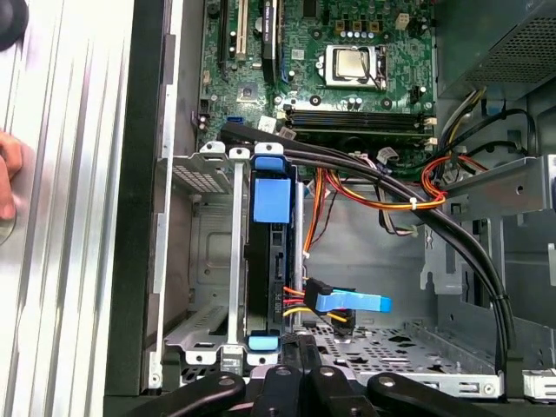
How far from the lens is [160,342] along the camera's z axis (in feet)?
0.612

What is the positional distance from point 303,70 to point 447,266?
240 millimetres

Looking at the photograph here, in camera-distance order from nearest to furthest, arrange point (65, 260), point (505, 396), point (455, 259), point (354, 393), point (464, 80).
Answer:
point (354, 393) → point (505, 396) → point (455, 259) → point (464, 80) → point (65, 260)

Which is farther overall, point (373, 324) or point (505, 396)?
point (373, 324)

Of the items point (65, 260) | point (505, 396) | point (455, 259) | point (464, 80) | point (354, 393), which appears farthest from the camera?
point (65, 260)

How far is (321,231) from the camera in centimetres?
36.1

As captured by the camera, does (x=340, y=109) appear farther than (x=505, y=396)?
Yes

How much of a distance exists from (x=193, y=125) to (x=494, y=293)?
288 millimetres

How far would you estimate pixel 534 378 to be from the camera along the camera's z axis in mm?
186

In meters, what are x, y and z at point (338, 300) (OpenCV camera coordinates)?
(0.029, 0.043, 0.168)

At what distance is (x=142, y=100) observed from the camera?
0.632ft

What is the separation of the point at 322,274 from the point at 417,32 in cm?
27.9

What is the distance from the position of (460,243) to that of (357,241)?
0.123 meters

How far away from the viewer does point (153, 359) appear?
0.607 ft

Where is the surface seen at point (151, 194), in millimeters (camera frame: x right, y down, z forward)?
(-70, -10, 189)

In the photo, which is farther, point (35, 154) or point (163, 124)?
point (35, 154)

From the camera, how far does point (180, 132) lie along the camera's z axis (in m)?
0.286

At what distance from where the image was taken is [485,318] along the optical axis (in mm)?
264

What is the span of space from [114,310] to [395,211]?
0.924ft

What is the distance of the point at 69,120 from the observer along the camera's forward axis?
0.372 metres

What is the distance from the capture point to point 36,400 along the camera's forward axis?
0.341 m

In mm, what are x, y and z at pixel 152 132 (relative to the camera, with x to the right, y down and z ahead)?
(-70, -45, 191)
